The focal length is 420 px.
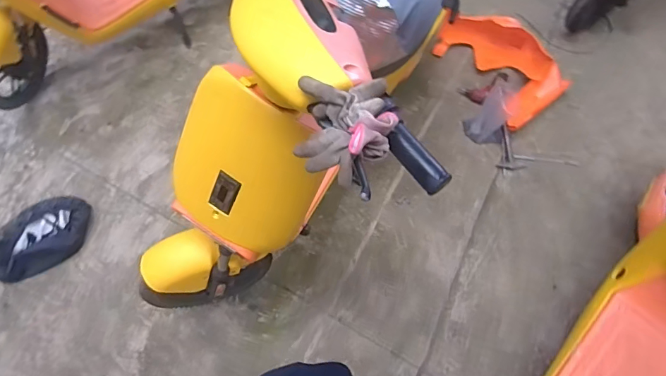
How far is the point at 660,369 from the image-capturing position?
100.8 centimetres

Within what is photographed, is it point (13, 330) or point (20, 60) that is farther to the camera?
point (20, 60)

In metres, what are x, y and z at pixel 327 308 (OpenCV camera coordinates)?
(-0.020, 0.393, 1.368)

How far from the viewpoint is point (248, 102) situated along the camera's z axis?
686 millimetres

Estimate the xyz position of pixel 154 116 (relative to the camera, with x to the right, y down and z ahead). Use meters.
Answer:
(-0.718, -0.285, 1.680)

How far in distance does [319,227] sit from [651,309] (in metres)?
0.962

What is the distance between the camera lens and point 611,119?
5.337ft

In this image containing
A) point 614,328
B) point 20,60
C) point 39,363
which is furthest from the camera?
point 20,60

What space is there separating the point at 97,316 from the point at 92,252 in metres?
0.226

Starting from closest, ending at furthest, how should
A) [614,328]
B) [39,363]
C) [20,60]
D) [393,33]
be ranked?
[393,33] → [614,328] → [39,363] → [20,60]

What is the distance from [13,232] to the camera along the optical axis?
146.4 centimetres

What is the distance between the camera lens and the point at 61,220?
1488 millimetres

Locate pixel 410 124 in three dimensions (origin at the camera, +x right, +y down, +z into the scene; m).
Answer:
(0.308, -0.249, 1.652)

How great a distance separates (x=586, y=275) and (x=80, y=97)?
201.0cm

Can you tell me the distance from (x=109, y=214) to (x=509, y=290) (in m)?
1.422

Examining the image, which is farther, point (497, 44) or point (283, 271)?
point (497, 44)

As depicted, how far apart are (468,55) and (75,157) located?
1625 mm

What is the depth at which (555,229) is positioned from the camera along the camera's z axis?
1.439m

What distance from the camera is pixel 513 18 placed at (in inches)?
69.47

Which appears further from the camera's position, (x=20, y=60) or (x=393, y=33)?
(x=20, y=60)

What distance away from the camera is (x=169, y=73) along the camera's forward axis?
70.58 inches

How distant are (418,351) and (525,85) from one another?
3.478 feet

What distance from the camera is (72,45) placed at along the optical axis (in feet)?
6.046
